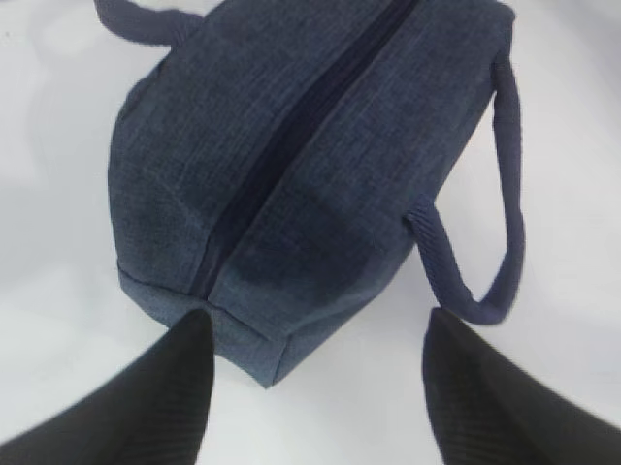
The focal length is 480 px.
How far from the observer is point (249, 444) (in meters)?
0.280

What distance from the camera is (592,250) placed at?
1.229 feet

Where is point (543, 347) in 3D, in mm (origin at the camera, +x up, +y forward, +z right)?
(-96, 352, 170)

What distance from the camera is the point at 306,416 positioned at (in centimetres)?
29.4

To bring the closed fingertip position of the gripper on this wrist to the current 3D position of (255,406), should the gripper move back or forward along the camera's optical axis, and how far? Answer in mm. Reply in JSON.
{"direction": "forward", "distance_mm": 170}

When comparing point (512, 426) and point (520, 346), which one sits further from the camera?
point (520, 346)

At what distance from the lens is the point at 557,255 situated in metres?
0.370

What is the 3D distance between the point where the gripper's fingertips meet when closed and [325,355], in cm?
20.3

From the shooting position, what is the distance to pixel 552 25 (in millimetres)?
410

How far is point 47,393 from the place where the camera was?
10.54 inches

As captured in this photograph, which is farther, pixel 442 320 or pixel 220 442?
pixel 220 442

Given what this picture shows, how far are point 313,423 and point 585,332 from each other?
219 mm

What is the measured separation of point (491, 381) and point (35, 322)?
279mm

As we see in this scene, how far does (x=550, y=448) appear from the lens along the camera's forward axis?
0.064 metres

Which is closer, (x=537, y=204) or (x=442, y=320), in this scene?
(x=442, y=320)

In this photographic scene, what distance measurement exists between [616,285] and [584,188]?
7.9 centimetres

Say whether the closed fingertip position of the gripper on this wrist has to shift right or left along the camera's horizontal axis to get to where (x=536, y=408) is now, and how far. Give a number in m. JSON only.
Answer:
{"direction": "right", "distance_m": 0.033}

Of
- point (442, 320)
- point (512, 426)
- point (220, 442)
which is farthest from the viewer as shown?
point (220, 442)

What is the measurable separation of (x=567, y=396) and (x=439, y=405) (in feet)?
0.960

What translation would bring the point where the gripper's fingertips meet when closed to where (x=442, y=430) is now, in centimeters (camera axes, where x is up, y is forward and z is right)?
(-1.5, -1.6, 2.7)

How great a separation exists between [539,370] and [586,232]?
0.376 feet

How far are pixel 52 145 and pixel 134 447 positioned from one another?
1.046 ft

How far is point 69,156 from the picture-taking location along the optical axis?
13.16 inches

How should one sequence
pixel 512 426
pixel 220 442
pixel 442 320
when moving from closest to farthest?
1. pixel 512 426
2. pixel 442 320
3. pixel 220 442

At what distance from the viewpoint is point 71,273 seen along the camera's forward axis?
0.983 ft

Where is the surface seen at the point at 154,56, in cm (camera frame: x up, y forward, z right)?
(13.1, 39.2, -12.7)

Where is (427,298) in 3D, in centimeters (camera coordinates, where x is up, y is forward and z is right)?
(-6.1, 35.2, 8.6)
